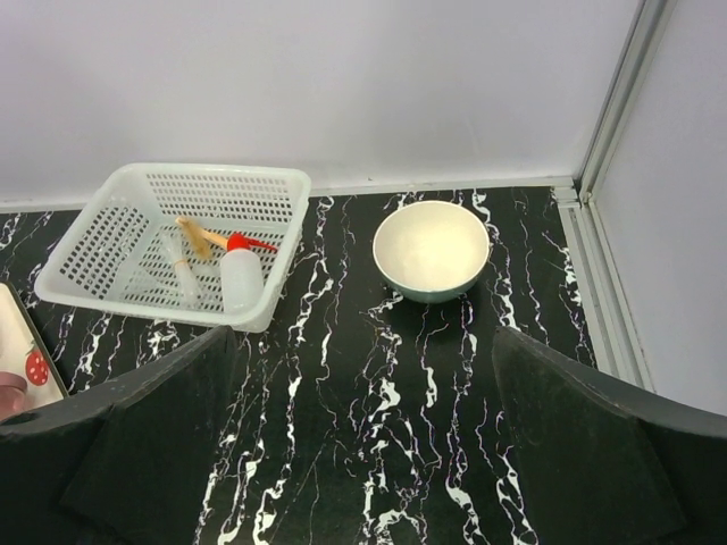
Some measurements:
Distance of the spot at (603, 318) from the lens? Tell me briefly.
0.581 m or so.

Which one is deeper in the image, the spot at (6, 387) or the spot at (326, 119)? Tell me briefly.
The spot at (326, 119), by depth.

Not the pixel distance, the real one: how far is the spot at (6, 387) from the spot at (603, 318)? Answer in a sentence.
My estimate is 0.750 m.

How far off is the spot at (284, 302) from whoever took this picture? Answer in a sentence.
That's 0.660 m.

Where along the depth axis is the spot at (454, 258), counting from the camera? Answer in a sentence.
The depth is 0.631 m.

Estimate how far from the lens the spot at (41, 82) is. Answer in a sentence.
The camera is 0.649 m from the spot at (41, 82).

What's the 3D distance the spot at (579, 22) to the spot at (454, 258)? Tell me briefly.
Around 0.333 m.

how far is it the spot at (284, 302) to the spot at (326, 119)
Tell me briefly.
About 0.287 m apart.

